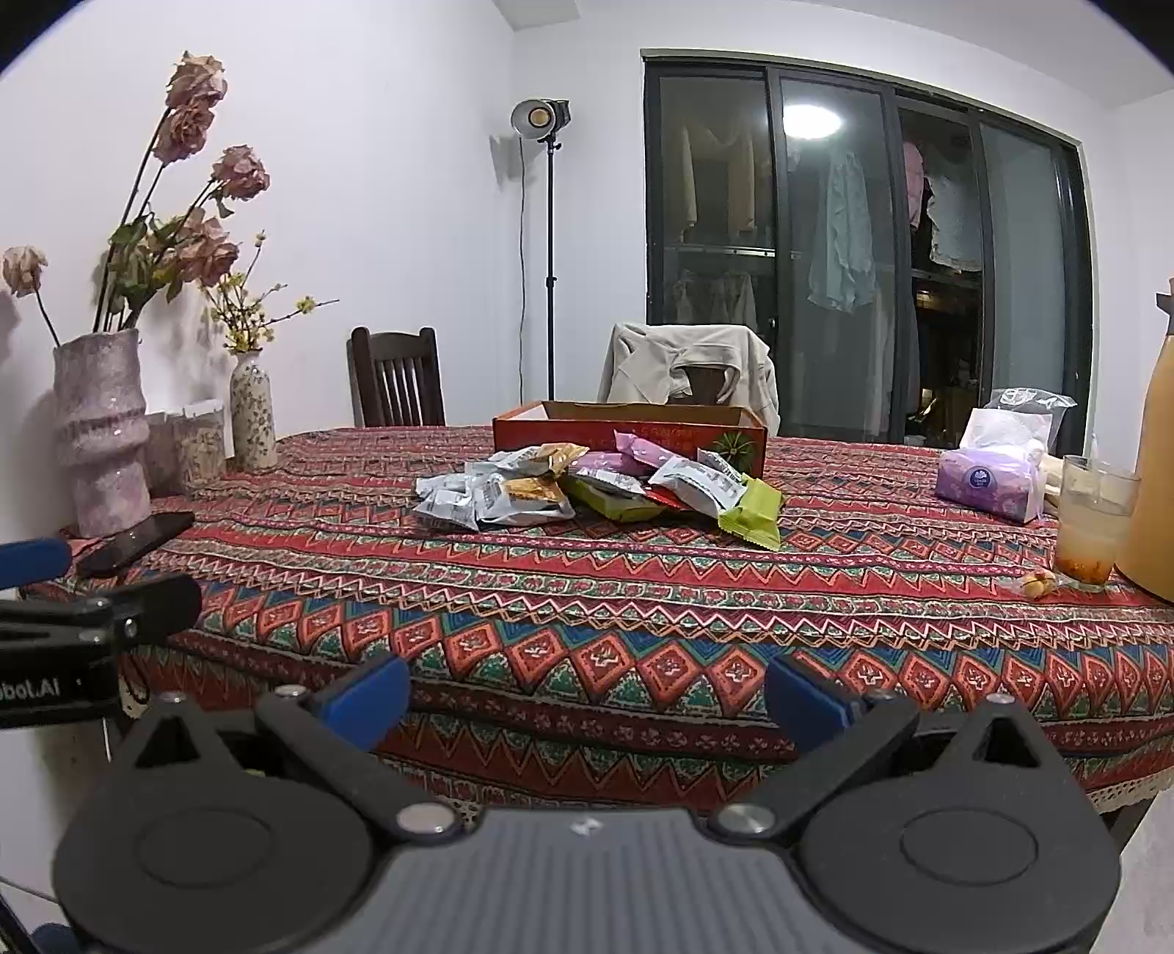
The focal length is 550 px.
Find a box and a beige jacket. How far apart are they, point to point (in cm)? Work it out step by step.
Box: pixel (682, 428), depth ~ 61.2 cm
Beige jacket: pixel (646, 362), depth ~ 157.4 cm
Difference across the image ~ 39.0 cm
Depth difference = 157.4 - 61.2 = 96.2 cm
Total distance = sqrt(difference across the image**2 + depth difference**2) = sqrt(39.0**2 + 96.2**2) = 103.8 cm
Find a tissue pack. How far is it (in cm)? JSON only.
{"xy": [1000, 485], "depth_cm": 50.4}
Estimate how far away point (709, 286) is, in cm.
237.9
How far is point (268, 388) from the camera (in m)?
0.738
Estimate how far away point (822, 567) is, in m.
0.396
